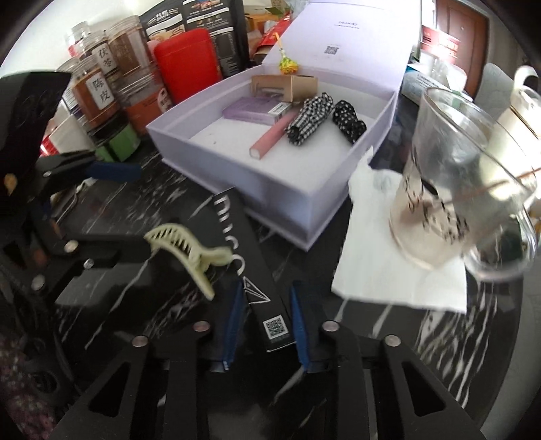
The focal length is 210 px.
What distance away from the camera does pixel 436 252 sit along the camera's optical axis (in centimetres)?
10.2

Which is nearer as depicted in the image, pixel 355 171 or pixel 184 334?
pixel 184 334

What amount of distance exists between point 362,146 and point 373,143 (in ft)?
0.154

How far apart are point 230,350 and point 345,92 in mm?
307

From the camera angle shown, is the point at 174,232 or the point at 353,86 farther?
the point at 353,86

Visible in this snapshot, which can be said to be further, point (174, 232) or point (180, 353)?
point (174, 232)

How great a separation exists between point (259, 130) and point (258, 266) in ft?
0.609

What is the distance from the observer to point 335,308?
126mm

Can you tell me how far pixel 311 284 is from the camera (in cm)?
13.8

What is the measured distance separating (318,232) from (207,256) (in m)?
0.082

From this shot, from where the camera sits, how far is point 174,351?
2.39 inches

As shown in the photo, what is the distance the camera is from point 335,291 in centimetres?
13.2

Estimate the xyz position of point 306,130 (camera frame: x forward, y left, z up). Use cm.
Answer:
(19.6, -4.2, 10.4)

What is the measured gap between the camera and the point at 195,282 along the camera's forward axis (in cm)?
15.0

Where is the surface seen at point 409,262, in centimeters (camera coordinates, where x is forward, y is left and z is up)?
(12.8, -10.8, -2.4)

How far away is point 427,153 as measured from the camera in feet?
0.246

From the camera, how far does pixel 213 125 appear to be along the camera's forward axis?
26.3 cm

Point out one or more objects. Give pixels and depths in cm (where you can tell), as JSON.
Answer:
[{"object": "dark wooden door", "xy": [457, 34]}, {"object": "white paper napkin", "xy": [382, 260], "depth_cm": 13.4}]
